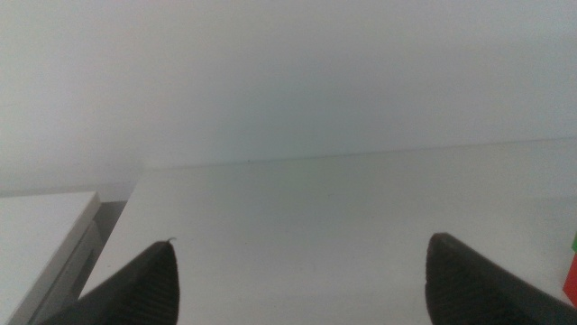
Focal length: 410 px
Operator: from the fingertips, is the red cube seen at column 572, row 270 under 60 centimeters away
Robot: Yes.
